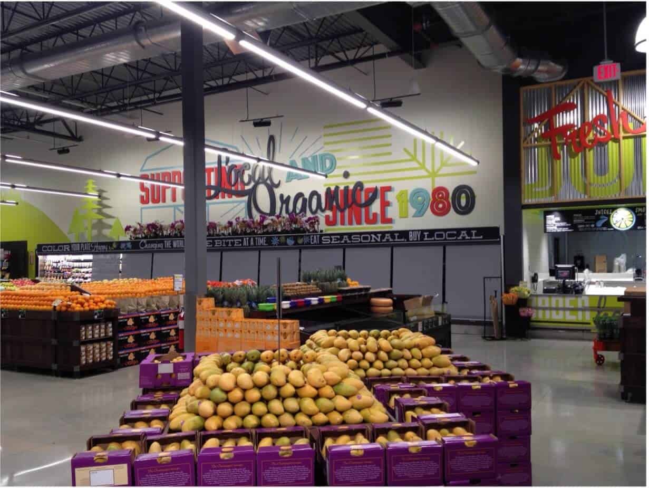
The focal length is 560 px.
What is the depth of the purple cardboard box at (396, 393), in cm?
376.8
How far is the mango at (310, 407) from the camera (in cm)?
312.5
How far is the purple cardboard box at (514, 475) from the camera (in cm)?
383.8
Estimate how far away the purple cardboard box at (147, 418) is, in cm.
328.3
